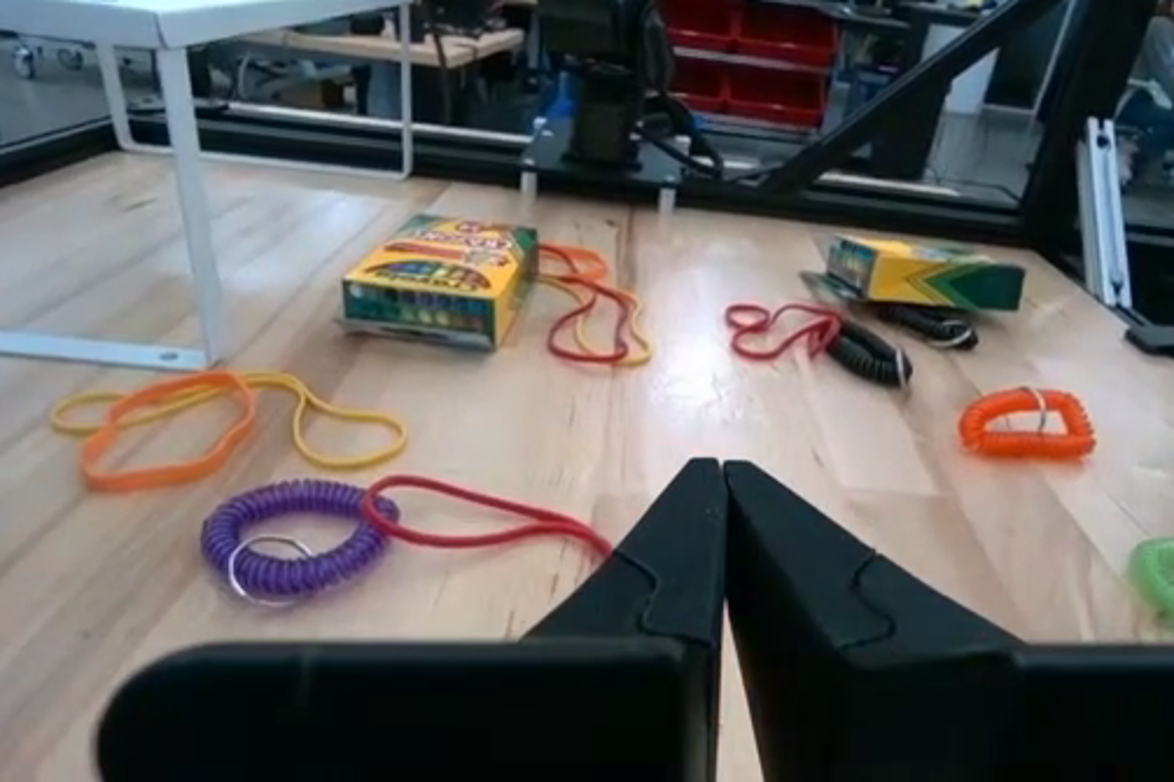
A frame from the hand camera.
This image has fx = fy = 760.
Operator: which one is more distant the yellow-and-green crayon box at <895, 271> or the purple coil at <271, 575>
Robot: yellow-and-green crayon box
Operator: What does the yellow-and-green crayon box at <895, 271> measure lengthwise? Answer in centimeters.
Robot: 11.5
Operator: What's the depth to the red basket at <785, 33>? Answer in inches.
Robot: 144.3
